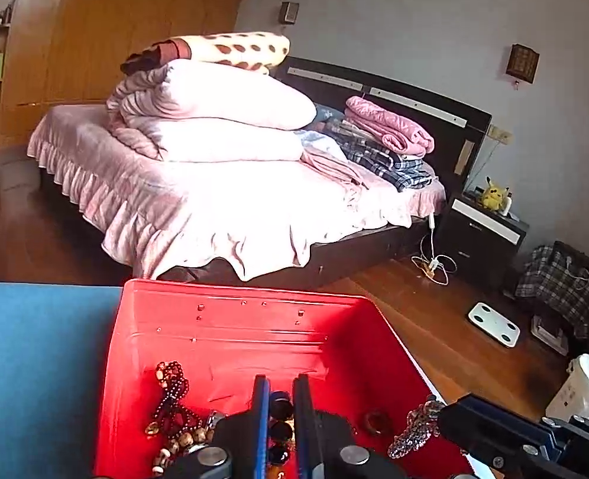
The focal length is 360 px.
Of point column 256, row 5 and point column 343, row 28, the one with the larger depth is point column 256, row 5.
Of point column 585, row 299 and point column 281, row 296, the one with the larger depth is point column 585, row 299.
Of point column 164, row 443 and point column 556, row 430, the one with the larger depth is point column 164, row 443.
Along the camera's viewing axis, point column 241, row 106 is 112.5 cm out.
